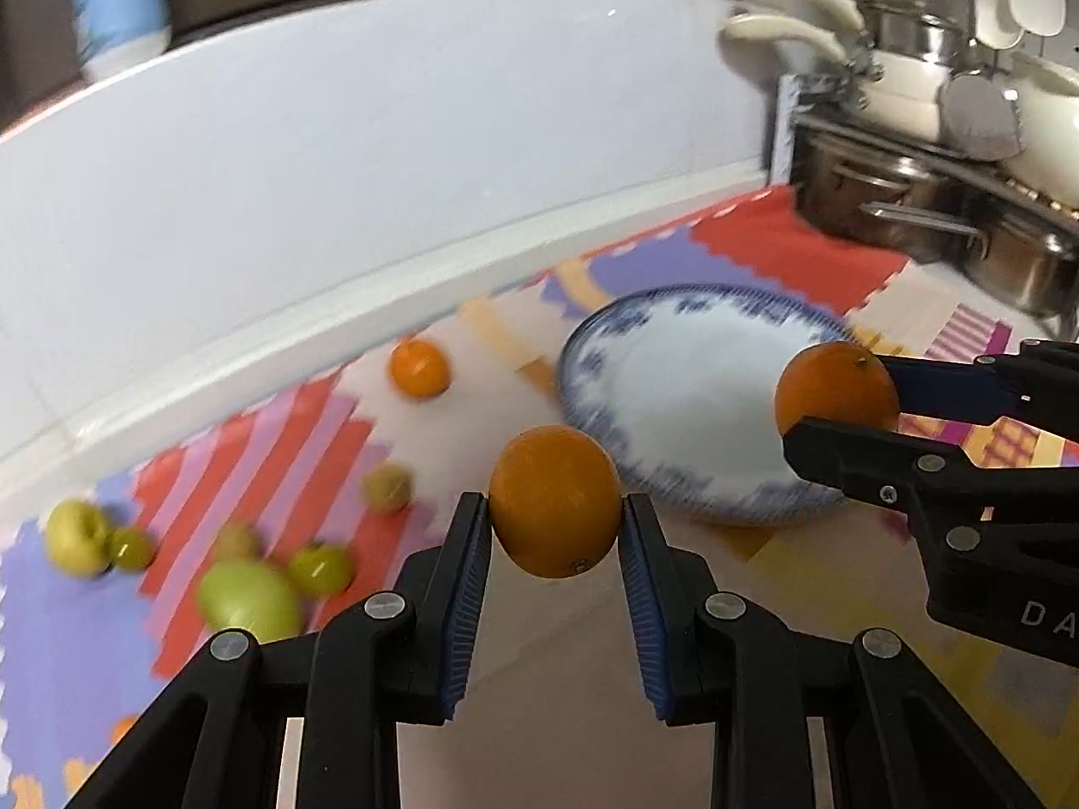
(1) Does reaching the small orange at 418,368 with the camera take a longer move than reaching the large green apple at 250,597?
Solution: Yes
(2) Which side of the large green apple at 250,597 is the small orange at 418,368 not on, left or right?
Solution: Left
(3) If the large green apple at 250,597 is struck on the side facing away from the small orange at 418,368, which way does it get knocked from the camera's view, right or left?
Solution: Right
